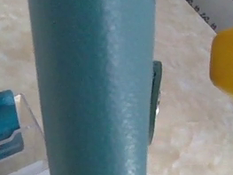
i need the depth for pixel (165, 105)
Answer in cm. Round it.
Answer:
49 centimeters or so.
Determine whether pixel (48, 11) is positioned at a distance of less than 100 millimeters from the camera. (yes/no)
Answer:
Yes.
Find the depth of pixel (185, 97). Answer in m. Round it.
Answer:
Roughly 0.53 meters.
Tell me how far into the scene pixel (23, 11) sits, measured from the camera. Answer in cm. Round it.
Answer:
50 centimeters from the camera.
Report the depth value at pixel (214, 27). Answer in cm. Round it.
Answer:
That's 79 centimeters.
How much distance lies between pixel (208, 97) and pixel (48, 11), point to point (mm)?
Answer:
~529 millimeters
